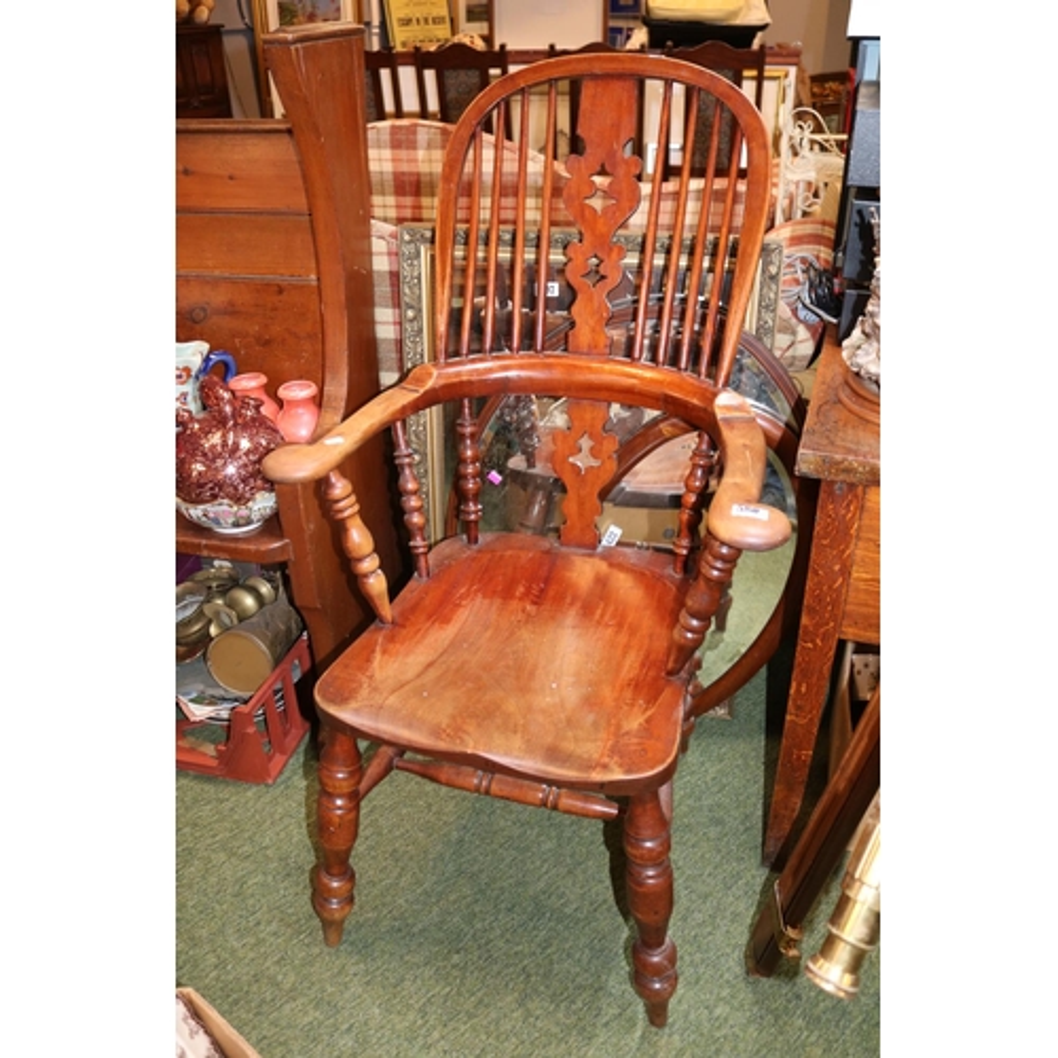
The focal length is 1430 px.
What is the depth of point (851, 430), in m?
1.90
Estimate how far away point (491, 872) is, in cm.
230.3
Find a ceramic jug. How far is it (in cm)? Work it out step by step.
Pixel: (195, 371)
Opposite edges: (180, 407), (208, 345)
Span in the image = sqrt((208 - 180)**2 + (407 - 345)**2) = 68 px
True span ~ 11.0 cm
Distance from the camera = focal length * true span / span in the image = 1430 * 11.0 / 68 = 231.3 cm
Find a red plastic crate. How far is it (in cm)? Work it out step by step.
Pixel: (246, 731)
Opposite edges: (199, 773), (309, 667)
Span in the image = sqrt((309 - 199)**2 + (773 - 667)**2) = 153 px
True span ~ 26.2 cm
Distance from the camera = focal length * true span / span in the image = 1430 * 26.2 / 153 = 244.9 cm
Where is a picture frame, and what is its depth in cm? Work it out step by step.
Pixel: (559, 301)
Opposite edges: (403, 369), (779, 242)
Span in the image = sqrt((779 - 403)**2 + (369 - 242)**2) = 397 px
True span ~ 70.5 cm
Distance from the camera = focal length * true span / span in the image = 1430 * 70.5 / 397 = 253.9 cm
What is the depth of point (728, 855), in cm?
232.2
